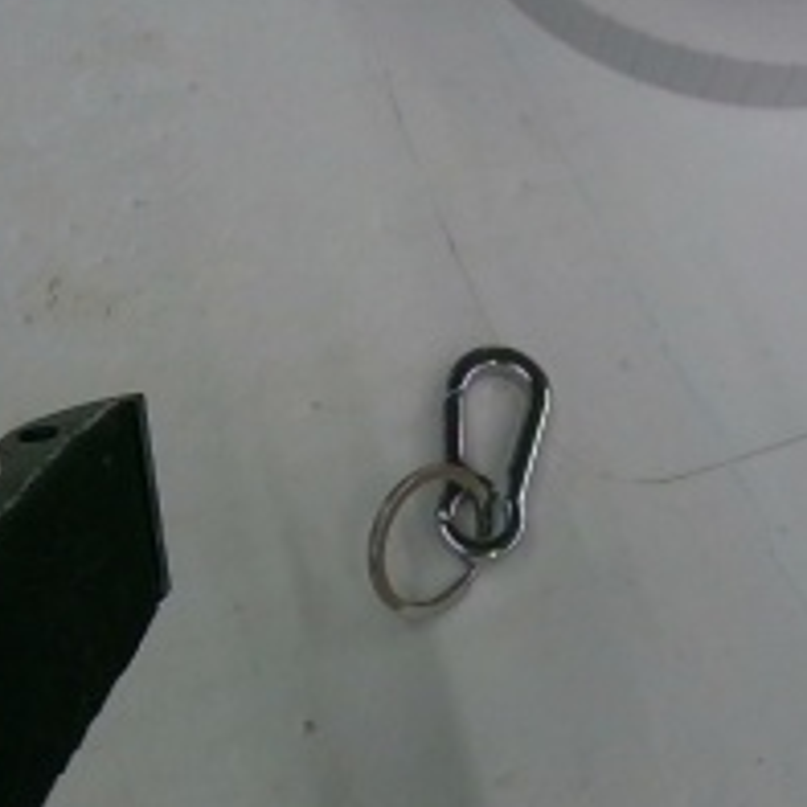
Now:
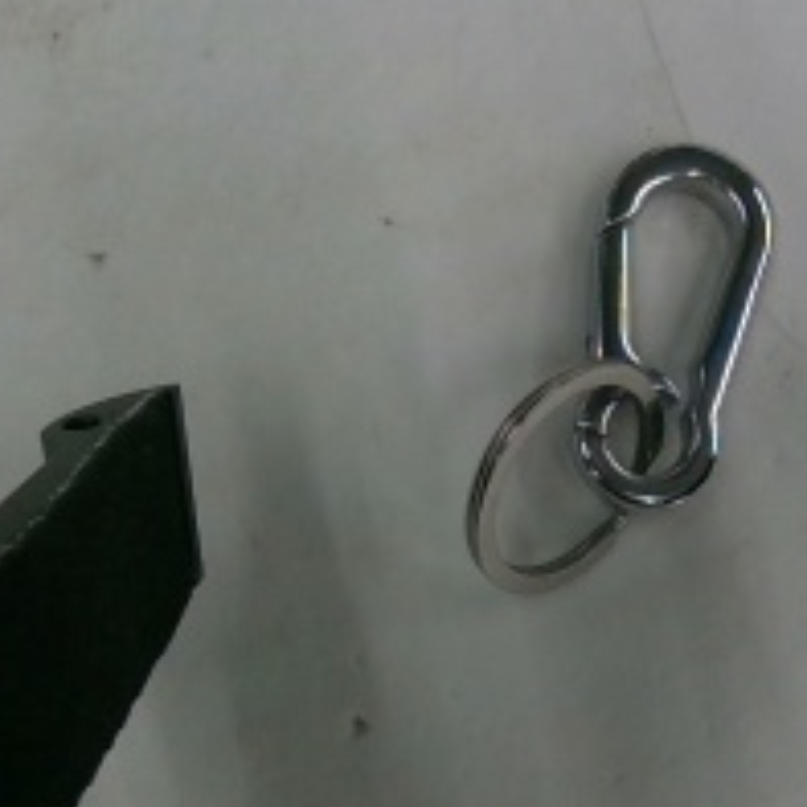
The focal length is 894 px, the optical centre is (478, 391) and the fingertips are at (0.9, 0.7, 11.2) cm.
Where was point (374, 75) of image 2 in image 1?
[304, 320]
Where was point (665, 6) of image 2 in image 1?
[478, 269]
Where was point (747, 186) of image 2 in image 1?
[533, 367]
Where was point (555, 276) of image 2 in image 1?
[420, 430]
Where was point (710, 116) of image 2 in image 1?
[509, 329]
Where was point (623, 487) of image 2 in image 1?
[471, 546]
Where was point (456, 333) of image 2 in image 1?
[360, 468]
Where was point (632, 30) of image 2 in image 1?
[459, 284]
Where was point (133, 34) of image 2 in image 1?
[155, 305]
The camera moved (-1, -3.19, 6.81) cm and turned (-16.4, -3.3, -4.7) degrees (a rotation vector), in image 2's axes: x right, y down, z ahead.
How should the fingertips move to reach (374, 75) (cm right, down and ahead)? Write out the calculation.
In image 1: (304, 320)
Lens distortion: small
Corrected for the turn = (304, 320) rotated by (16.4, 3.3, 4.7) degrees = (365, 38)
Shift in y = 38 − 75 = -37 px
Pixels from centre = 38 − 391 = -353 px
Depth = (focal length × move down − pixels from centre × move ahead) ÷ shift = (894 × (-3.19) − (-353) × 6.81) ÷ (-37) = (-2851.86 − (-2403.93)) ÷ (-37) = -447.93 ÷ (-37) = 12.1 cm
Right of the camera = (x − centre x) × depth ÷ focal length = (374 − 478) × 12.1 ÷ 894 = -1.4 cm
Down from the camera = (y − centre y) × depth ÷ focal length = (75 − 391) × 12.1 ÷ 894 = -4.3 cm
Offset = (right, down, depth) − fingertips = (-1.4, -4.3, 12.1) − (0.9, 0.7, 11.2) = (-2.3, -5.0, 0.9) cm
Between the fingers? no
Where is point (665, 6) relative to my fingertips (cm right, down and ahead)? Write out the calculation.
In image 1: (478, 269)
Lens distortion: small
Corrected for the turn = (478, 269) rotated by (16.4, 3.3, 4.7) degrees = (554, -8)
Shift in x = 554 − 665 = -111 px
Pixels from centre = 554 − 478 = 76 px
Depth = (focal length × move right − pixels from centre × move ahead) ÷ shift = (894 × (-1) − 76 × 6.81) ÷ (-111) = (-894 − 517.56) ÷ (-111) = -1411.56 ÷ (-111) = 12.7 cm
Right of the camera = (x − centre x) × depth ÷ focal length = (665 − 478) × 12.7 ÷ 894 = 2.7 cm
Down from the camera = (y − centre y) × depth ÷ focal length = (6 − 391) × 12.7 ÷ 894 = -5.5 cm
Offset = (right, down, depth) − fingertips = (2.7, -5.5, 12.7) − (0.9, 0.7, 11.2) = (1.8, -6.2, 1.5) cm
Between the fingers? no
